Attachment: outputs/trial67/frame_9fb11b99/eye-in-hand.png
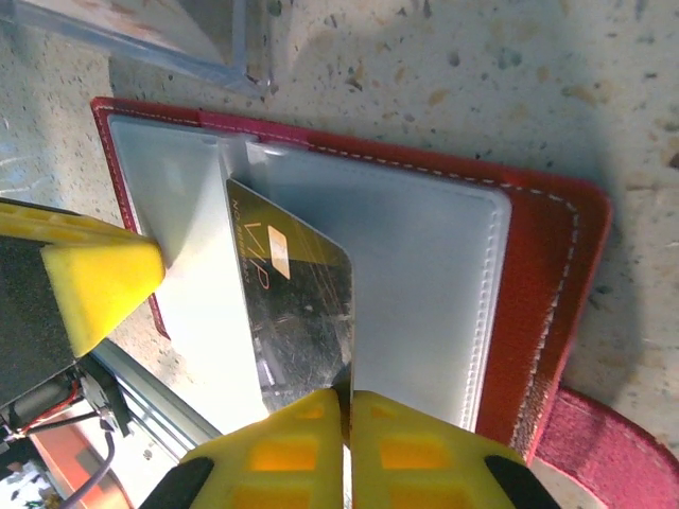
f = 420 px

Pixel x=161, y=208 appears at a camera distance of 13.2 centimeters.
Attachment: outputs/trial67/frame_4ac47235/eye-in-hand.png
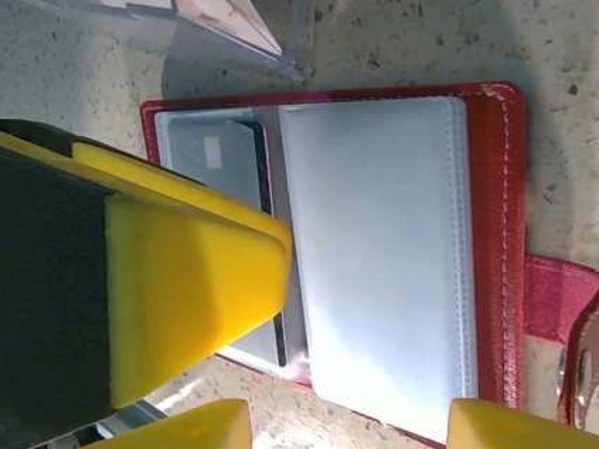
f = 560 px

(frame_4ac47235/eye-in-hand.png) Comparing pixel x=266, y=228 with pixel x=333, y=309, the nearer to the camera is pixel x=266, y=228.
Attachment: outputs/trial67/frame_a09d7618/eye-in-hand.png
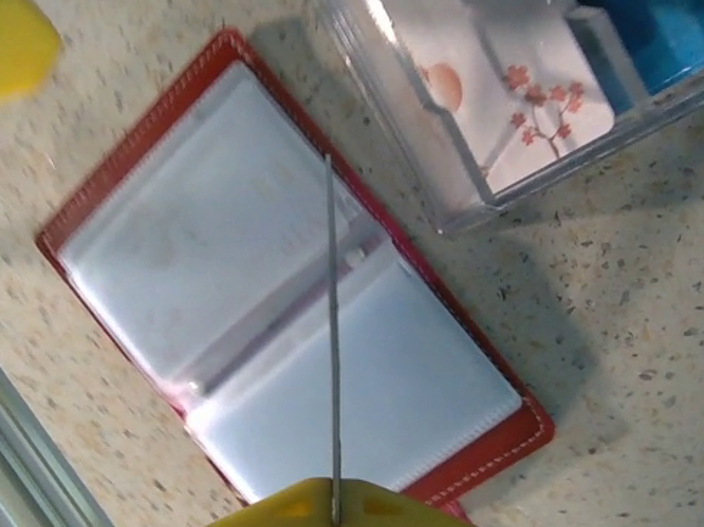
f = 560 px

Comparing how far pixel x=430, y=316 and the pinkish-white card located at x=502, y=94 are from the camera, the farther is pixel x=430, y=316.
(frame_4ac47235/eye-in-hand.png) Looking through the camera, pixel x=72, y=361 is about 8.9 centimeters away.
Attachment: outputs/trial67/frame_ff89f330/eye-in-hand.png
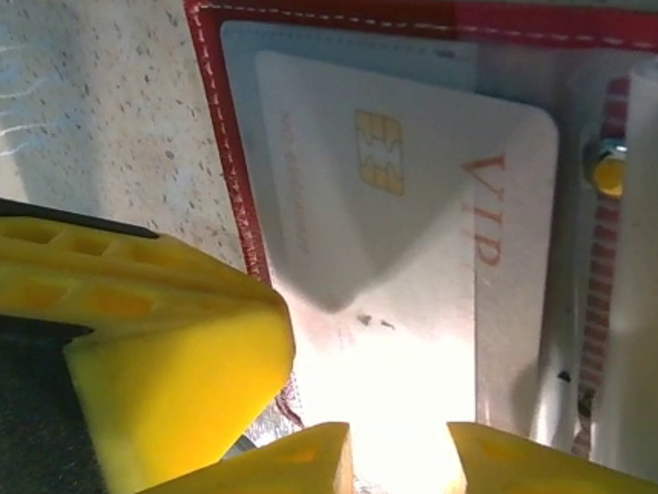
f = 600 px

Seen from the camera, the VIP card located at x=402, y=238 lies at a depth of 8.7 centimeters.
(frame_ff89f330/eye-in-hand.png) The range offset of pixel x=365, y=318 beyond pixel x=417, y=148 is 2.7 centimeters.
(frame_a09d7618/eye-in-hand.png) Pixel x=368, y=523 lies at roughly 7.2 centimeters from the camera.
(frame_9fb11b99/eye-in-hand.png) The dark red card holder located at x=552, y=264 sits 6.5 centimeters from the camera.
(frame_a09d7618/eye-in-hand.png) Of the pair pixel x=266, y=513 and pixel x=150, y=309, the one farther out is pixel x=150, y=309.
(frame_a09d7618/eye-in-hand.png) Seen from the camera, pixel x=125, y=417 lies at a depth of 20.5 centimeters.
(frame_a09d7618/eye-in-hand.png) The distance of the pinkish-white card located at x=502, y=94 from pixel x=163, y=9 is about 11.6 centimeters.
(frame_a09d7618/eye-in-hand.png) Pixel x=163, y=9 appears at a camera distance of 18.2 centimeters.
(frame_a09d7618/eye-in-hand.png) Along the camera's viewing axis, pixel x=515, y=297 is 16.7 centimeters out.
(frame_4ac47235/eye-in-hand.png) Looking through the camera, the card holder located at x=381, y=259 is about 15.2 centimeters away.
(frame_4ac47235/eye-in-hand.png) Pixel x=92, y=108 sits 26.9 centimeters from the camera.
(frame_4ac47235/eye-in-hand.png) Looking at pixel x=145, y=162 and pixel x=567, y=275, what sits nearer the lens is pixel x=567, y=275.
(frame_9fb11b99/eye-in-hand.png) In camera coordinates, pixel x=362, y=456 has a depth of 6.3 centimeters.
